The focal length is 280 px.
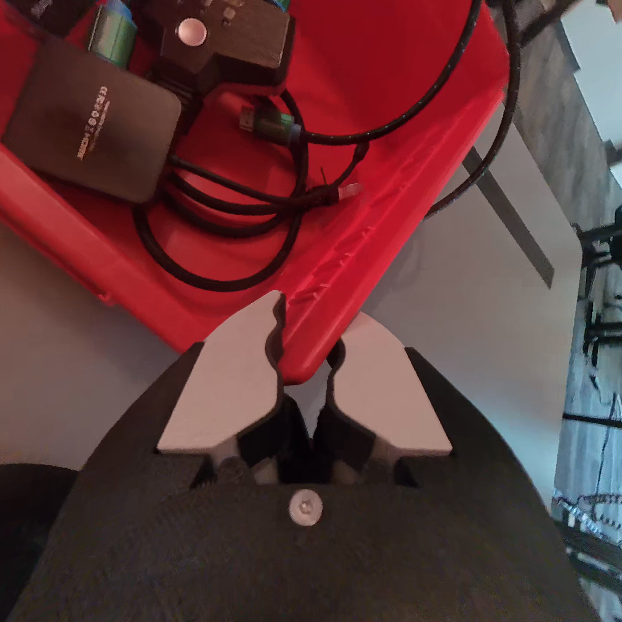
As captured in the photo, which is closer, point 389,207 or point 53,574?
point 53,574

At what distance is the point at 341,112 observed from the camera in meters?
0.24

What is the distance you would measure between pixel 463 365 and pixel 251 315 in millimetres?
284

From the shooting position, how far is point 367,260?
121 millimetres

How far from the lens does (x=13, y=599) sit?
0.341 ft

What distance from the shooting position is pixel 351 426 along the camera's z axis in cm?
6.8

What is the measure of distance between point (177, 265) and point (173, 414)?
0.10 m

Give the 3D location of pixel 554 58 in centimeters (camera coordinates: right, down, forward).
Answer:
(249.4, -258.0, 295.1)

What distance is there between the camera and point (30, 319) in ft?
0.43

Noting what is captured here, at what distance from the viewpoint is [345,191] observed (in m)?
0.20

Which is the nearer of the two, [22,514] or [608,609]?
[22,514]

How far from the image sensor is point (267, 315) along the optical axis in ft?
0.36

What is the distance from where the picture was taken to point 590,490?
6.896 feet

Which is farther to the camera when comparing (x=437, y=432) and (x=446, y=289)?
(x=446, y=289)

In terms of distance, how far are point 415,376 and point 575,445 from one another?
2.94 metres

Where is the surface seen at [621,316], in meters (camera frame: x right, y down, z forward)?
(3.159, 0.061, 2.892)

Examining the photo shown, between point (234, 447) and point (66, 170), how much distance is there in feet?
0.45

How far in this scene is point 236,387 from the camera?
78mm

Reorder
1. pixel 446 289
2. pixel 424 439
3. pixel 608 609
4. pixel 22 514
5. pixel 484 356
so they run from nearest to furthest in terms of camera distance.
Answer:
1. pixel 424 439
2. pixel 22 514
3. pixel 446 289
4. pixel 484 356
5. pixel 608 609

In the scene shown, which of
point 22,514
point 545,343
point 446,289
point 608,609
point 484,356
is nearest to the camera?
point 22,514

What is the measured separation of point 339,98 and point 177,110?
0.528ft

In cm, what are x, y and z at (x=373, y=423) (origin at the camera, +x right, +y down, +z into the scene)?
(1.6, 2.8, 6.9)

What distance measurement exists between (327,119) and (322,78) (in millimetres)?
33
